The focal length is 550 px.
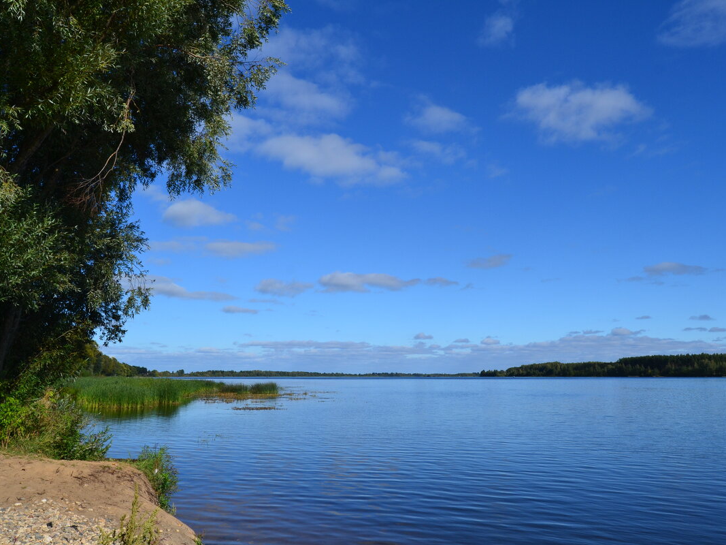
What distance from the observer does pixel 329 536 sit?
46.2 feet

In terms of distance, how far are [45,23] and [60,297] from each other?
903cm

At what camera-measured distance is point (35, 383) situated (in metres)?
17.9

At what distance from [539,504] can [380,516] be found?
5.37m

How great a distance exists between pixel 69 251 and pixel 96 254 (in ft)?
6.07

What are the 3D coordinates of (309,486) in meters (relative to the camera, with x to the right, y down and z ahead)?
(-1.96, 7.82, 20.01)

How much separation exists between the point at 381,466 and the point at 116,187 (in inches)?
617

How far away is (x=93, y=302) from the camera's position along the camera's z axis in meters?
18.0

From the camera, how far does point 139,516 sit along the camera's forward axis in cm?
1078

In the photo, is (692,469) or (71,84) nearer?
(71,84)

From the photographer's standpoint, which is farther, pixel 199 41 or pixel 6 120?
pixel 199 41

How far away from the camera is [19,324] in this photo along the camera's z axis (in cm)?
1831

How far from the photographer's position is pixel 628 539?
548 inches

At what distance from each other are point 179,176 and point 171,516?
1256 centimetres

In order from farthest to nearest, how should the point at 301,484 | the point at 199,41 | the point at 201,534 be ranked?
the point at 301,484 → the point at 199,41 → the point at 201,534

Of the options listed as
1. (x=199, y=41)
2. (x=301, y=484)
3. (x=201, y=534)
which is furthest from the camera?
(x=301, y=484)

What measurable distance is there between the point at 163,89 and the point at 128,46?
242 cm

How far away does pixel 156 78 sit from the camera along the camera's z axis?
17.9 m

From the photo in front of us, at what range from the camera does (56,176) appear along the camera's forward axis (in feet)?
58.8

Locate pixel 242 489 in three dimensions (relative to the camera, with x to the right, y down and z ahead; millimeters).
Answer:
(-4225, 7618, 19243)

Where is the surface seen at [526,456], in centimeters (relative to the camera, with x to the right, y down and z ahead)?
(806, 904, 2671)

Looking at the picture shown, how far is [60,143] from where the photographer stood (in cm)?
1770

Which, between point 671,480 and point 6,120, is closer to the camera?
point 6,120
